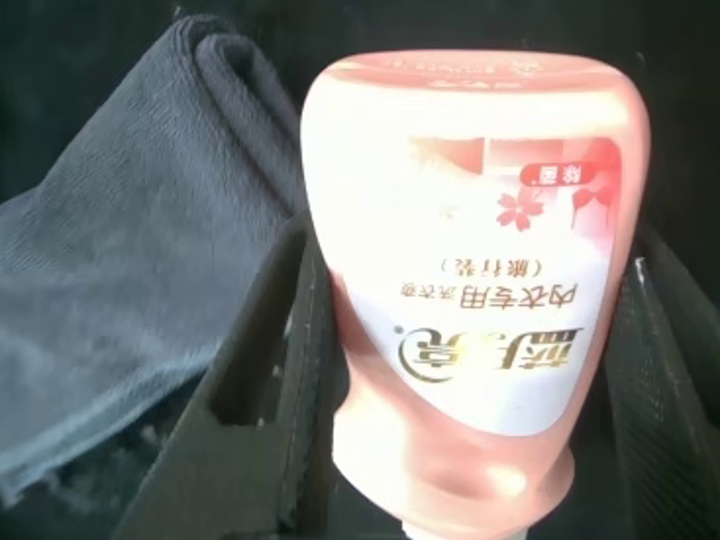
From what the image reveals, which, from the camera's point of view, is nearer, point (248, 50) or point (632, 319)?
point (632, 319)

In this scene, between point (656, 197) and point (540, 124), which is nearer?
point (540, 124)

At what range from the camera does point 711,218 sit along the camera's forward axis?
160 millimetres

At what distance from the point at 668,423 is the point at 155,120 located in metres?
0.142

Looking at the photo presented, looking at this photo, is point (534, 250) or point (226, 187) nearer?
point (534, 250)

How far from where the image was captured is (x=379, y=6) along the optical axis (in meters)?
0.182

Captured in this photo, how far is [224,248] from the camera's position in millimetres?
178

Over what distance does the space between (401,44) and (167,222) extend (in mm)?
83

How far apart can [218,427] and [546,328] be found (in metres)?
0.057

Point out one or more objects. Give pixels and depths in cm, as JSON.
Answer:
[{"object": "pink squeeze tube", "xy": [469, 270], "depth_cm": 10.4}]

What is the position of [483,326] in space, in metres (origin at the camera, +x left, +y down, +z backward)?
(-0.022, 0.010, -0.110)

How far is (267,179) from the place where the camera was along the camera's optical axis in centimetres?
17.0

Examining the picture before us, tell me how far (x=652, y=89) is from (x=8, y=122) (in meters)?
0.218

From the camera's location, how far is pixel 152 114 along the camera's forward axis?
0.172 meters

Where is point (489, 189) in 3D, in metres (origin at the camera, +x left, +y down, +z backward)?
(-0.020, -0.012, -0.097)

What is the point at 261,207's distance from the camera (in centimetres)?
16.9

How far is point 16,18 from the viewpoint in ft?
0.756

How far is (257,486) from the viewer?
0.083m
